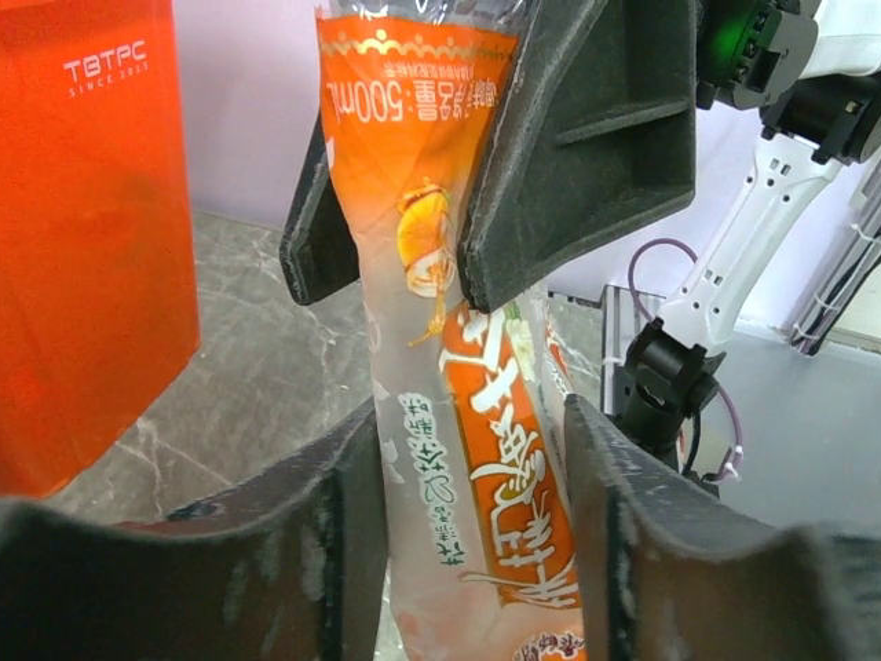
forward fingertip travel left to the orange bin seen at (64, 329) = 189 mm
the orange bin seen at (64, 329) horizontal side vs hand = left
